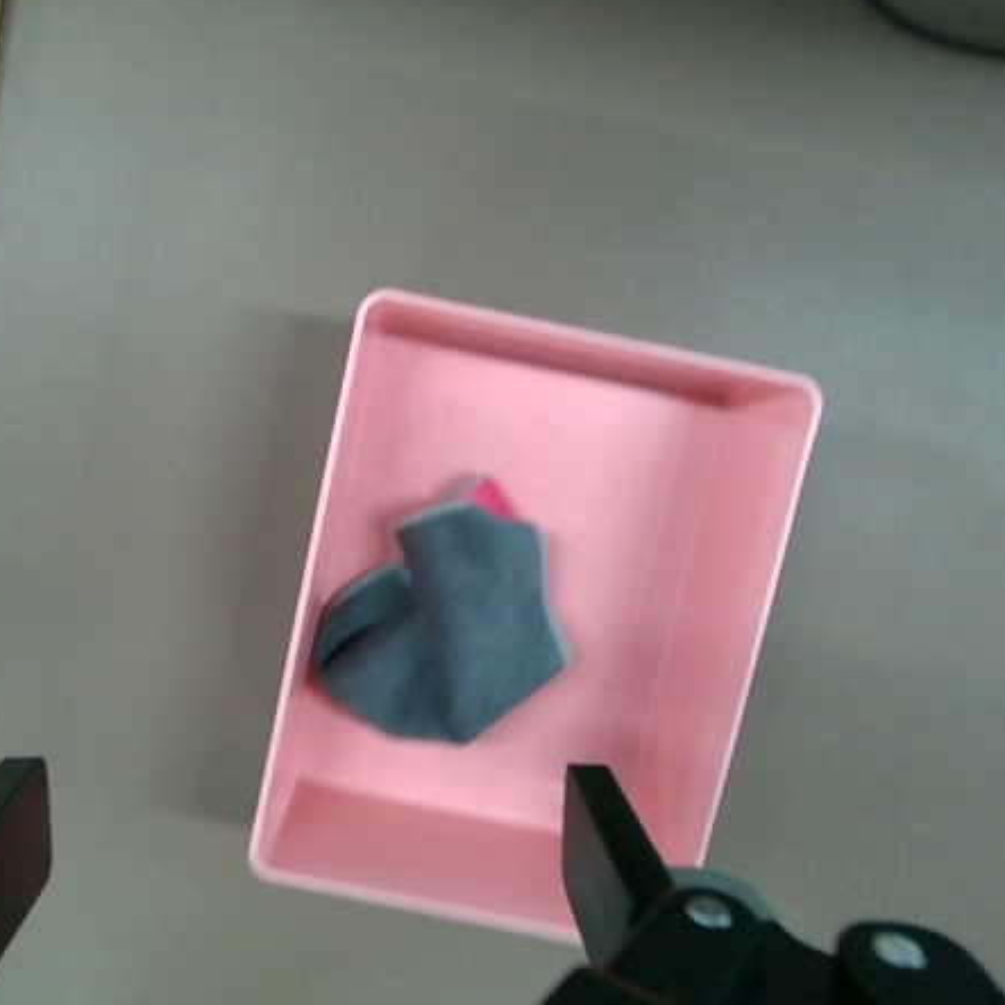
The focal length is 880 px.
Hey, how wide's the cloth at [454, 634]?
6.3 in
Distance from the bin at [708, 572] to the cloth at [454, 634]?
6.2 in
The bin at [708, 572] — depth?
20.9 in
